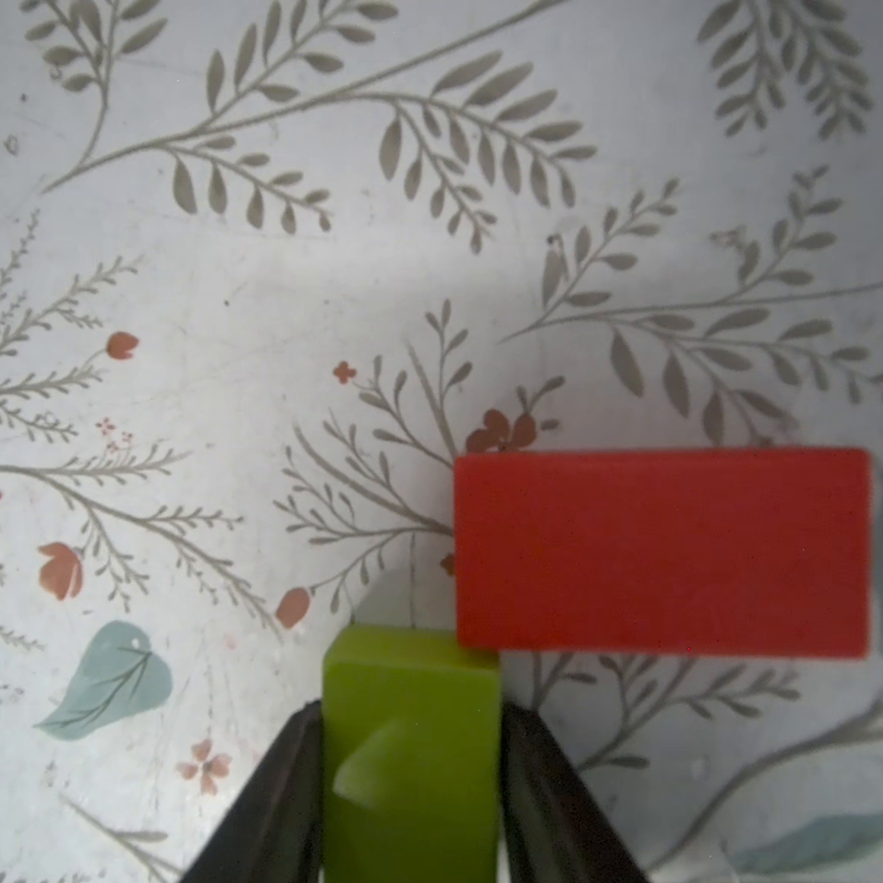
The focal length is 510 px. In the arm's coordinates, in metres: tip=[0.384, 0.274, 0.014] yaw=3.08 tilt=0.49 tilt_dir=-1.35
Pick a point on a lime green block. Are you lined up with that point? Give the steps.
Lime green block: at (411, 788)
Going straight down, the gripper lands at: (424, 738)
Gap right in the picture ≈ -0.001 m
Gap up in the picture ≈ -0.002 m
Picture right, in the arm's axes = (cos(yaw), sin(yaw)) = (cos(3.08), sin(3.08)) = (-0.998, 0.062)
Picture up, in the arm's axes = (-sin(yaw), cos(yaw)) = (-0.062, -0.998)
Move = gap right × picture right + gap up × picture up = -0.001 × (-0.998, 0.062) + (-0.002) × (-0.062, -0.998) = (0.001, 0.002) m
Target = tip + move = (0.384, 0.274) + (0.001, 0.002) = (0.385, 0.276) m
Distance to move = √(0.001² + 0.002²) = 0.002 m
Lined up (within 0.02 m)? 0.002 < 0.02, so yes
